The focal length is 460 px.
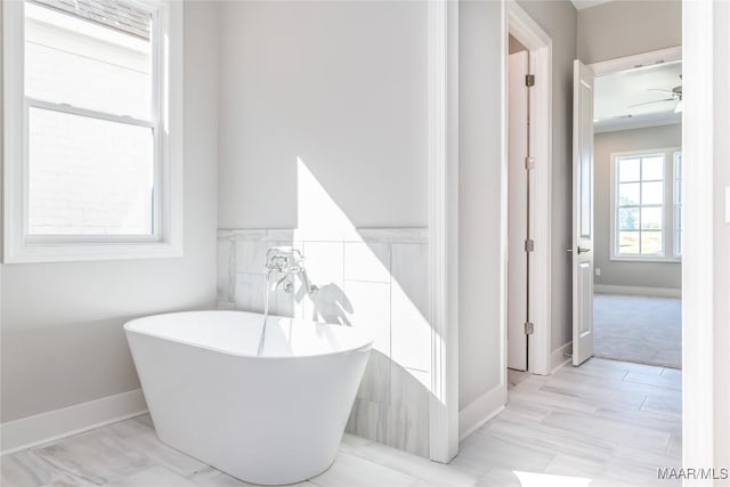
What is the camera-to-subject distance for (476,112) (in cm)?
252

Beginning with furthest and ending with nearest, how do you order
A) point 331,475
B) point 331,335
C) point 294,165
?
1. point 294,165
2. point 331,335
3. point 331,475

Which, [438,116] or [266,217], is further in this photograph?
[266,217]

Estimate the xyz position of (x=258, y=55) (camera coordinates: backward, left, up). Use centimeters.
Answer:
(-293, 68, 119)

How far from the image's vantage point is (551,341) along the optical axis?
348 centimetres

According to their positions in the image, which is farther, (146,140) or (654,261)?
(654,261)

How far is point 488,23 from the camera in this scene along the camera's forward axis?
265cm

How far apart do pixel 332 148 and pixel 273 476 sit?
161 centimetres

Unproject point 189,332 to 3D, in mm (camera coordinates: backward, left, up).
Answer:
(-2729, 1033, -525)

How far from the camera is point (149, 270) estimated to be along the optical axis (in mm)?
2789

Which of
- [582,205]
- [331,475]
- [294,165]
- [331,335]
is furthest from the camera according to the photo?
[582,205]

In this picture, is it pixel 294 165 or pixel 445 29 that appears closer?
pixel 445 29

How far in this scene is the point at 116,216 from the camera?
273 centimetres

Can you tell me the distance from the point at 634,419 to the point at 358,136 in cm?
217

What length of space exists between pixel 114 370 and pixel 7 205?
1037 mm

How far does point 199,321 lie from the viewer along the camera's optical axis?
277 centimetres

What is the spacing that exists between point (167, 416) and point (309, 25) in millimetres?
2212

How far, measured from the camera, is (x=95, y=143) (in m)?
2.64

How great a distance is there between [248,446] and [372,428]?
0.68 meters

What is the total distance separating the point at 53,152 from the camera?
2461mm

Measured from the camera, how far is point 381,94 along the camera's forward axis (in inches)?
91.6

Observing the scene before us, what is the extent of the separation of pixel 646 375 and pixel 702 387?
2102mm

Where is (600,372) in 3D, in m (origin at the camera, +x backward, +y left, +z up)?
(-3.45, -1.76, -0.96)
